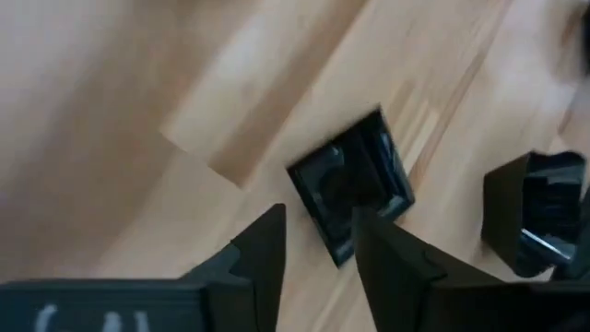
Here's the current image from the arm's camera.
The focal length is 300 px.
Operator: Camera distance of the square plate at [353, 187]?
Robot: About 162mm
Operator: left or right of the jaws: the square plate at [353, 187]
Robot: Right
